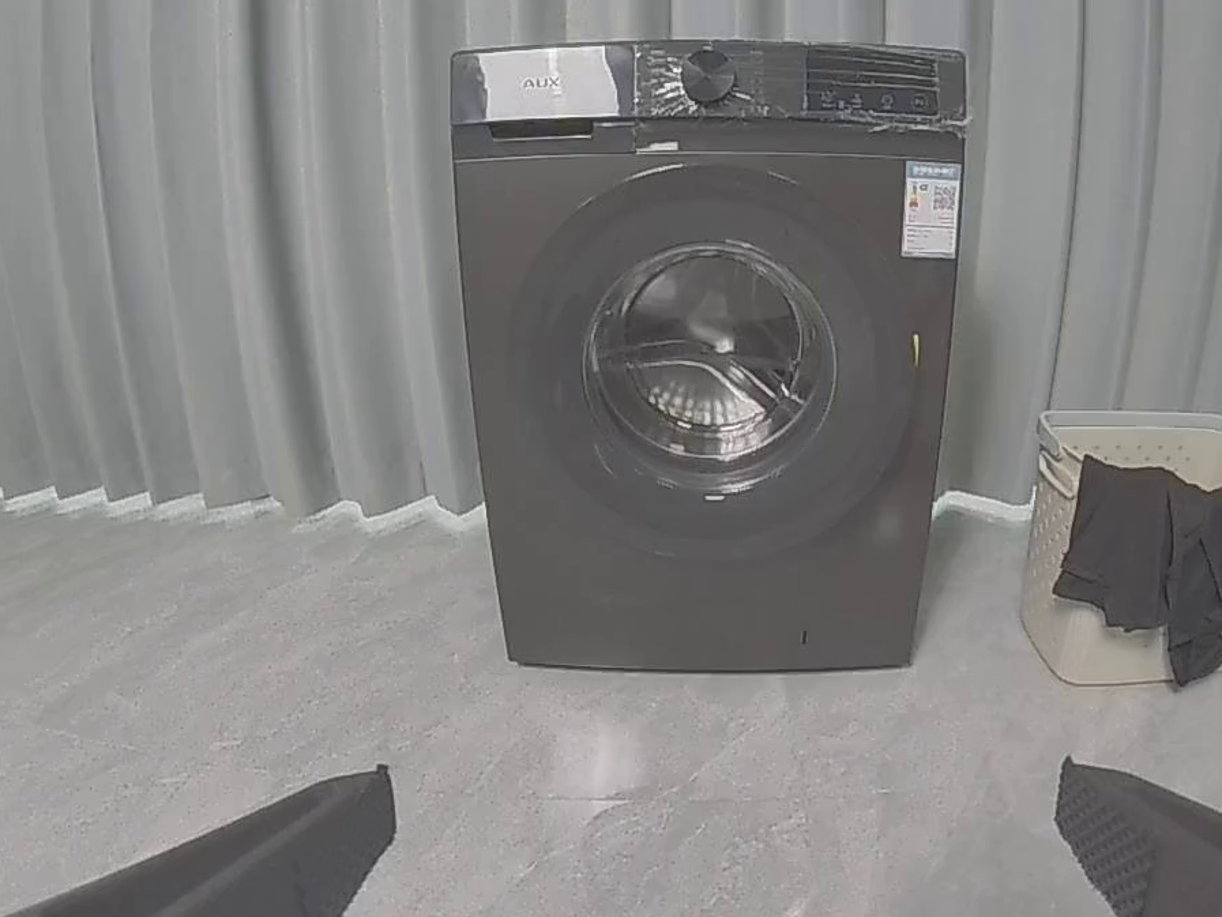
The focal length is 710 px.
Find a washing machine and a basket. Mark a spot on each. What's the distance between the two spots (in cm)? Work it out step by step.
Washing machine: at (706, 239), depth: about 79.7 cm
Basket: at (1087, 653), depth: about 92.1 cm
Gap across the image: about 77.0 cm
Depth gap = 92.1 - 79.7 = 12.4 cm
Total distance = sqrt(gap across the image^2 + depth gap^2) = sqrt(77.0^2 + 12.4^2) = 78.0 cm
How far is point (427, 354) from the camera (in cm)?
136.4
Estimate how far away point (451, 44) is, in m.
1.20
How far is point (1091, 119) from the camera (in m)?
1.28
